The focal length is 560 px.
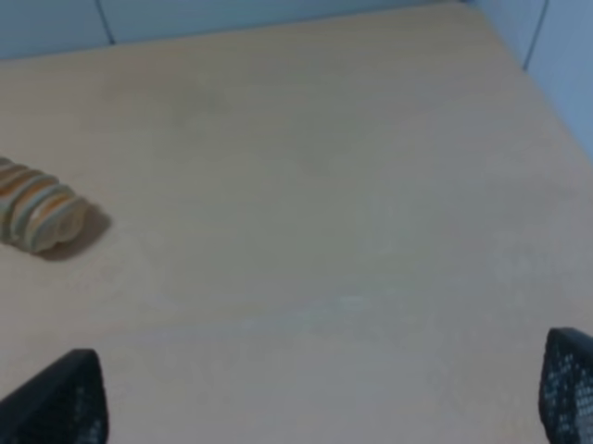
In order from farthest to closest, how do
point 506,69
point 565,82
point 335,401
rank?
point 506,69
point 565,82
point 335,401

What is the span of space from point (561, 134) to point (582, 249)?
5.11 inches

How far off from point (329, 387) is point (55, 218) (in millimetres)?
229

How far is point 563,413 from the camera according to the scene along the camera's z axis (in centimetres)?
10.1

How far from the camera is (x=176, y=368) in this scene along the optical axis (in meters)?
0.364

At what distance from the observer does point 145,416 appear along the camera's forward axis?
13.53 inches

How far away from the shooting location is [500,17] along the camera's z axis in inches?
23.44

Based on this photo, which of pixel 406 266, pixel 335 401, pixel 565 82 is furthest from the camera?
pixel 565 82

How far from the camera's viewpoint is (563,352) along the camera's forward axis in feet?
0.333

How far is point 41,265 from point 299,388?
8.82 inches

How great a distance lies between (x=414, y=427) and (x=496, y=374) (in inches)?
2.46

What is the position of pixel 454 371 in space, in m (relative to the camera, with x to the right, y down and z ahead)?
(0.099, 0.091, 0.348)

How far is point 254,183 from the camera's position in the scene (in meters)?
0.474

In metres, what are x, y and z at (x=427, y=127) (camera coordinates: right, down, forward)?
(0.121, -0.089, 0.508)

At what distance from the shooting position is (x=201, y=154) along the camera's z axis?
1.655 feet

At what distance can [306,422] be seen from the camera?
333 mm

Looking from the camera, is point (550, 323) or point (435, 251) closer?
point (550, 323)

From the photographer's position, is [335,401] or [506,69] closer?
[335,401]

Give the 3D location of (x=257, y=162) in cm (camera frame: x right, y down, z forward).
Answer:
(-3.3, -5.6, 49.2)

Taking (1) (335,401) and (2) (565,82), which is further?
(2) (565,82)

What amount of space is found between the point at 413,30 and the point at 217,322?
0.409 meters

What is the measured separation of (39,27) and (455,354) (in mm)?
554

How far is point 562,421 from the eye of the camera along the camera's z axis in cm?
10.1
